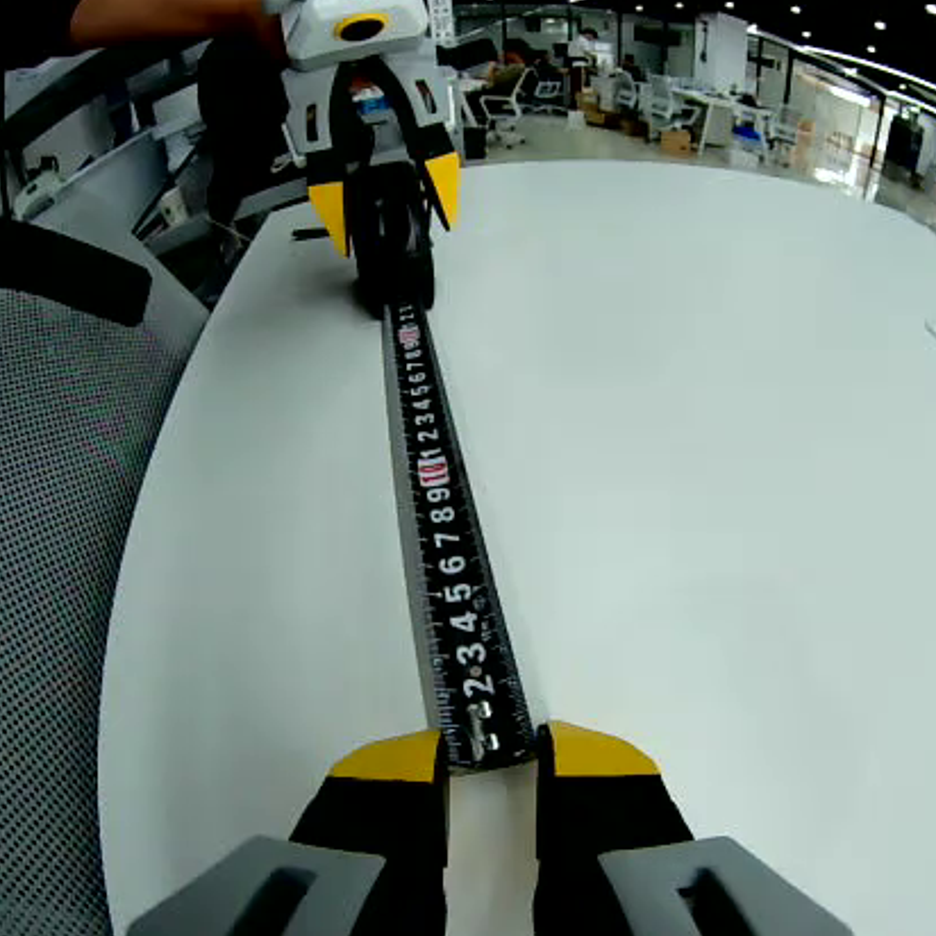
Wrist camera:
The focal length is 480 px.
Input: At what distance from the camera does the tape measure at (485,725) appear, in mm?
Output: 117
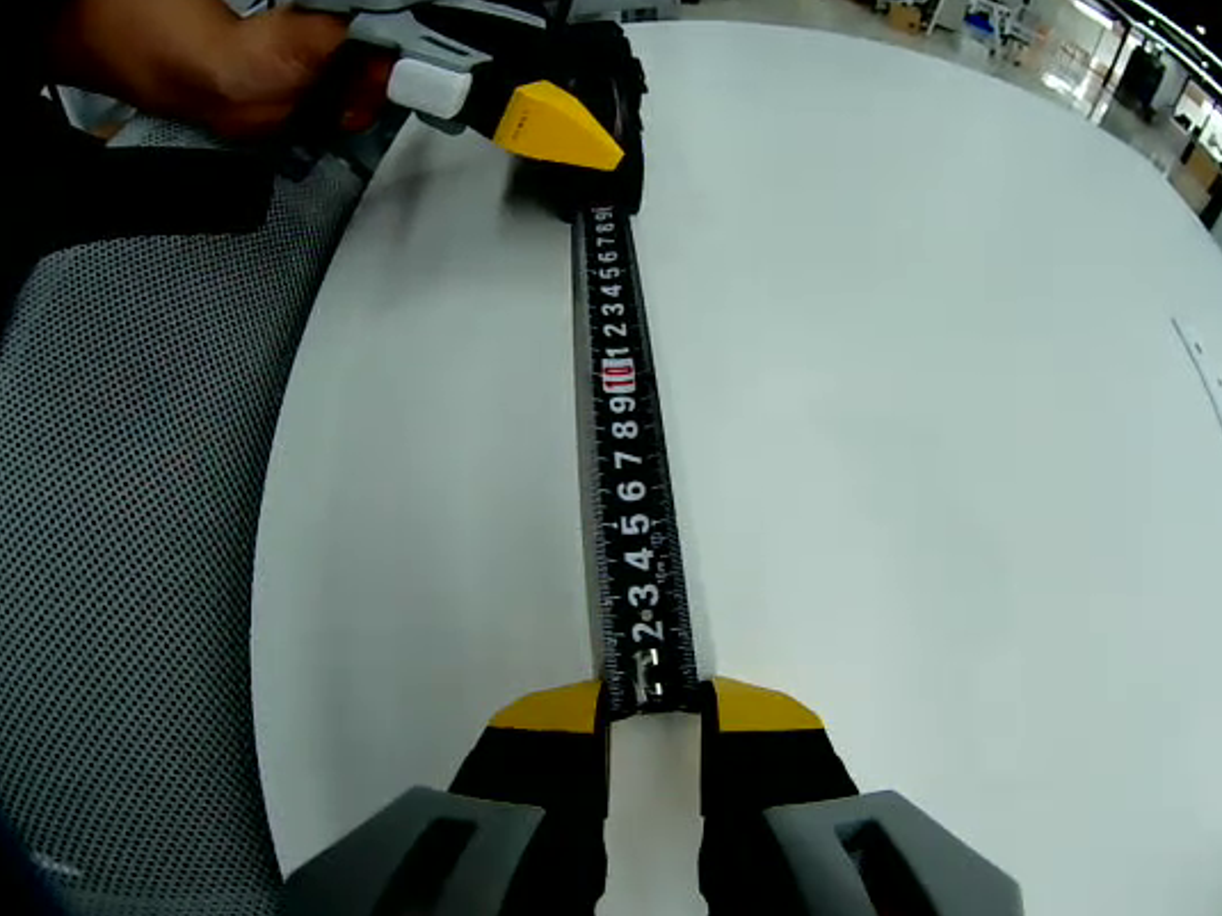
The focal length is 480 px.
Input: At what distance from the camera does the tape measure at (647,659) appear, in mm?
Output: 108
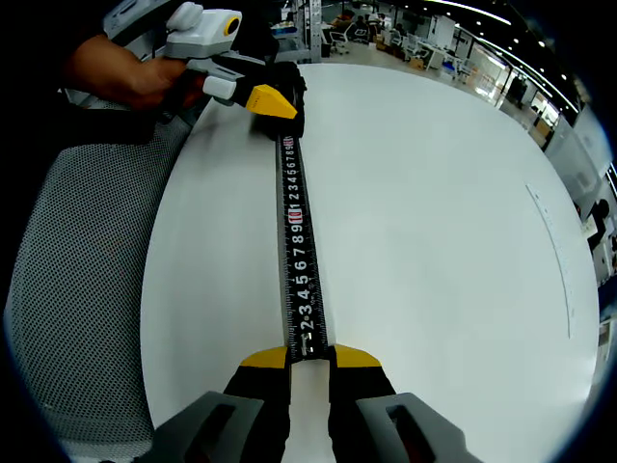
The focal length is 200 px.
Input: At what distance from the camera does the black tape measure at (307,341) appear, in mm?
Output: 107
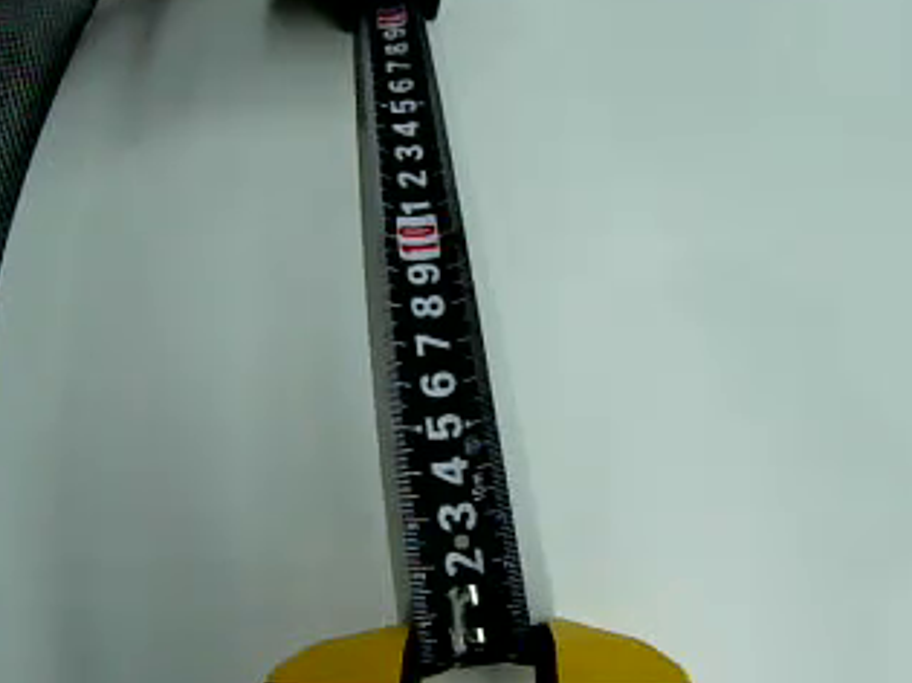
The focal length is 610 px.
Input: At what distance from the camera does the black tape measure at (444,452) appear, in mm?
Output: 122
